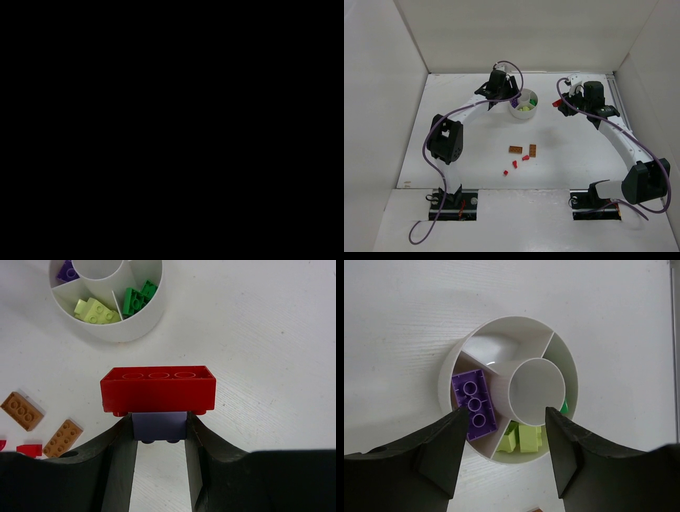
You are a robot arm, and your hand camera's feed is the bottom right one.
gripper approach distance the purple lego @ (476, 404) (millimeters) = 33
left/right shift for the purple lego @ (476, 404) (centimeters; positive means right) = -3.0
